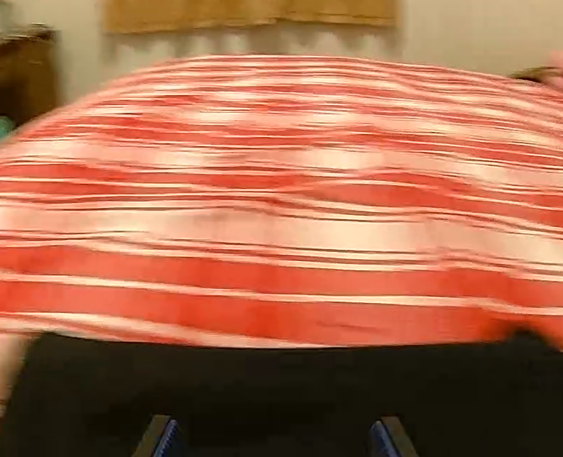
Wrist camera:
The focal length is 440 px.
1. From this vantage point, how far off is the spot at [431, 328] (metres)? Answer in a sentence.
In this image, the depth of the spot at [431, 328] is roughly 0.228 metres.
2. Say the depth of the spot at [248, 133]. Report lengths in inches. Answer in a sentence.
The spot at [248, 133] appears at a camera distance of 21.0 inches.
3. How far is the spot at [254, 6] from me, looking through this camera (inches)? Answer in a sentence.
In camera coordinates, the spot at [254, 6] has a depth of 77.3 inches.
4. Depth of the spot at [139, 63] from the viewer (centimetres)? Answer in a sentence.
From where the picture was taken, the spot at [139, 63] is about 221.4 centimetres away.
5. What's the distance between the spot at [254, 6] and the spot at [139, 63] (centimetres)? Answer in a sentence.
The vector from the spot at [254, 6] to the spot at [139, 63] has a length of 70.4 centimetres.
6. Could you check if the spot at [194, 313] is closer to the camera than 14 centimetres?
no
